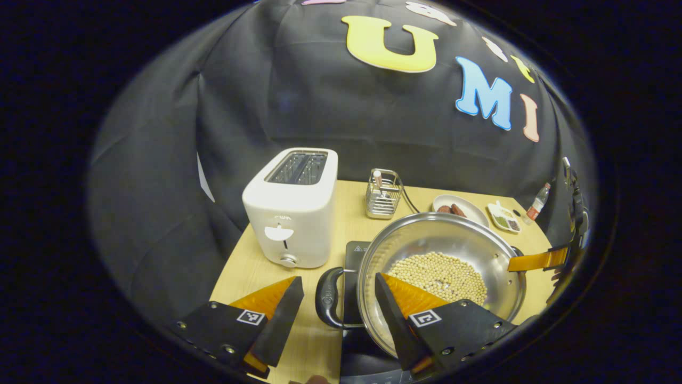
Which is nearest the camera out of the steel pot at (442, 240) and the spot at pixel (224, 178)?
The steel pot at (442, 240)

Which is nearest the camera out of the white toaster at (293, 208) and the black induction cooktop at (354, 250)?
The white toaster

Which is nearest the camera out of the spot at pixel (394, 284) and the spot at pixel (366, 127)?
The spot at pixel (394, 284)

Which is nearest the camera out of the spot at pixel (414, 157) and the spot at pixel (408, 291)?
The spot at pixel (408, 291)

